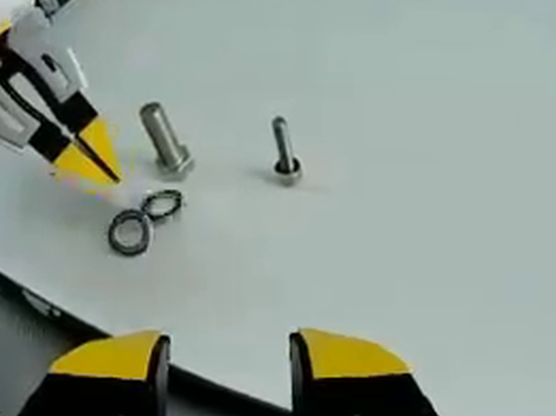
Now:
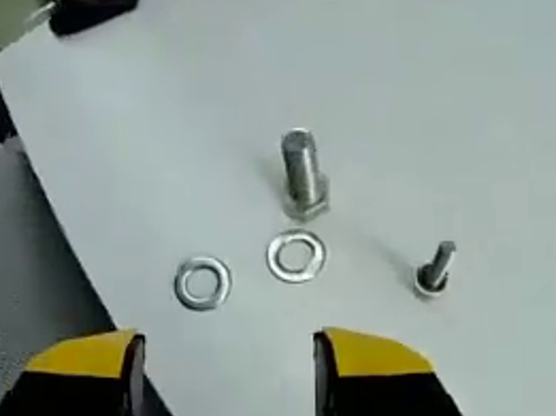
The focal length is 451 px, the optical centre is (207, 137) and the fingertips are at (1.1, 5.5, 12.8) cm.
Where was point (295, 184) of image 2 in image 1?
[160, 147]
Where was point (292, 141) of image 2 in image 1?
[146, 110]
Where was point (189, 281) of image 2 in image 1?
[120, 231]
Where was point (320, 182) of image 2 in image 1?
[180, 147]
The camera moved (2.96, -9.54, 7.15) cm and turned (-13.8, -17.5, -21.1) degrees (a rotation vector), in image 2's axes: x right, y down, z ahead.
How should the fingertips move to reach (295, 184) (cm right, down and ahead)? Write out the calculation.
Match in image 1: (160, 147)
Lens distortion: small
Without the rotation = (160, 147) rotated by (13.8, 17.5, 21.1) degrees = (317, 45)
Shift in y = 45 − 184 = -139 px
Pixels from centre = 45 − 137 = -92 px
Depth = (focal length × move down − pixels from centre × move ahead) / shift = (451 × (-9.54) − (-92) × 7.15) / (-139) = (-4302.54 − (-657.8)) / (-139) = -3644.74 / (-139) = 26.2 cm
Right of the camera = (x − centre x) × depth / focal length = (295 − 207) × 26.2 / 451 = 5.1 cm
Down from the camera = (y − centre y) × depth / focal length = (184 − 137) × 26.2 / 451 = 2.7 cm
From the fingertips = (right, down, depth) − fingertips = (5.1, 2.7, 26.2) − (1.1, 5.5, 12.8) = (4.0, -2.8, 13.4) cm
Between the fingers? no
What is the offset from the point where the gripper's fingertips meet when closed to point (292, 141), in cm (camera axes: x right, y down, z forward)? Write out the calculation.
Match in image 1: (146, 110)
Lens distortion: small
Without the rotation = (146, 110) rotated by (13.8, 17.5, 21.1) degrees = (319, 2)
Shift in y = 2 − 141 = -139 px
Pixels from centre = 2 − 137 = -135 px
Depth = (focal length × move down − pixels from centre × move ahead) / shift = (451 × (-9.54) − (-135) × 7.15) / (-139) = (-4302.54 − (-965.25)) / (-139) = -3337.29 / (-139) = 24.0 cm
Right of the camera = (x − centre x) × depth / focal length = (292 − 207) × 24.0 / 451 = 4.5 cm
Down from the camera = (y − centre y) × depth / focal length = (141 − 137) × 24.0 / 451 = 0.2 cm
From the fingertips = (right, down, depth) − fingertips = (4.5, 0.2, 24.0) − (1.1, 5.5, 12.8) = (3.4, -5.3, 11.2) cm
Between the fingers? no
